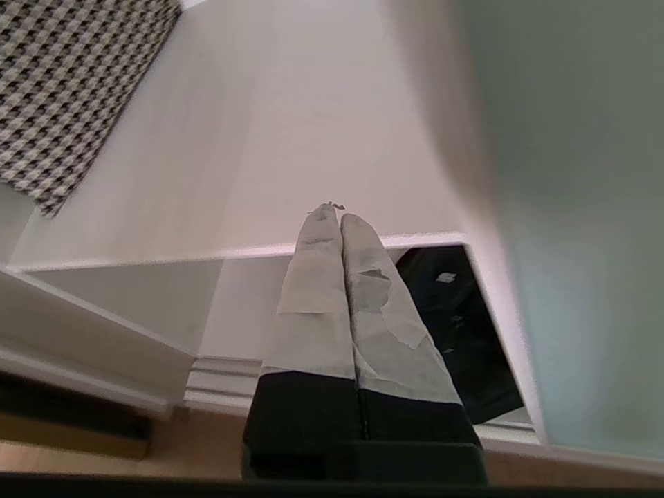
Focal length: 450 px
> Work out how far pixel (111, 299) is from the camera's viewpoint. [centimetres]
77.1cm.
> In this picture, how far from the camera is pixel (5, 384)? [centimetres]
77.3cm.
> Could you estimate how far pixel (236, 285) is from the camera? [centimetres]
103.3cm.
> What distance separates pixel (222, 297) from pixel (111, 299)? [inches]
11.7in.
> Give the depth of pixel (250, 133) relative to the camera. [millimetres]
519mm.
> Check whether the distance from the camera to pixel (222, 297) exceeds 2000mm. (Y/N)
N.
